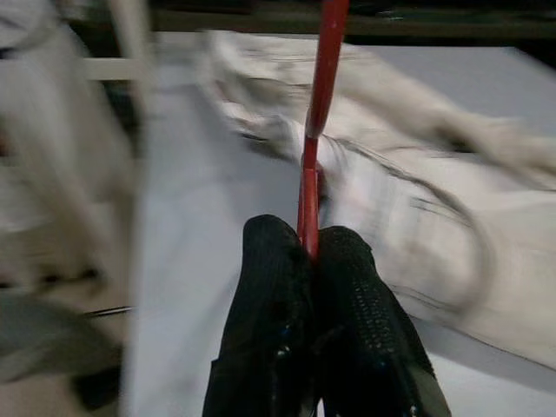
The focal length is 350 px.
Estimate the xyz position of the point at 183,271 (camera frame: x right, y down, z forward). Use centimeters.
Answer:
(-7.4, 5.1, 27.3)

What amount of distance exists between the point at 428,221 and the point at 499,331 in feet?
0.29

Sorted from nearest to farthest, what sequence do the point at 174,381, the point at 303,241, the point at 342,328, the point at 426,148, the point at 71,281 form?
the point at 342,328, the point at 303,241, the point at 174,381, the point at 426,148, the point at 71,281

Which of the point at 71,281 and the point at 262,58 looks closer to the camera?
the point at 262,58

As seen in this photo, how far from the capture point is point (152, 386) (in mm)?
211

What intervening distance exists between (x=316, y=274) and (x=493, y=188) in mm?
334

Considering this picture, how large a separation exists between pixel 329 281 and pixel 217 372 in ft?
0.09

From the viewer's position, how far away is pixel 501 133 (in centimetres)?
35.6

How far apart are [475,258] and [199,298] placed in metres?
0.20

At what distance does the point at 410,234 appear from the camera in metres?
0.23

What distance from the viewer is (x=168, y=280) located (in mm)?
266

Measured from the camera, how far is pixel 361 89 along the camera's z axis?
0.44m

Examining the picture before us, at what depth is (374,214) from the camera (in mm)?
238

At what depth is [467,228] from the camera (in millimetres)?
246

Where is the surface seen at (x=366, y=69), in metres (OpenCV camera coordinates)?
(0.111, -0.173, 0.445)

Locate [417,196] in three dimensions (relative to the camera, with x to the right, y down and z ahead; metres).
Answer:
(0.097, -0.006, 0.244)

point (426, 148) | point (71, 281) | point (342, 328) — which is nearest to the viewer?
point (342, 328)

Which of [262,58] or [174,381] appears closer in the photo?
[174,381]

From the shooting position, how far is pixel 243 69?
1.409ft

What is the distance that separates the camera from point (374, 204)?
0.24m

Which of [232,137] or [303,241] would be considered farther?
[232,137]

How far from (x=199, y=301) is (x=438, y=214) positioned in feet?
0.59

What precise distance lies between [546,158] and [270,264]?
40.1 centimetres
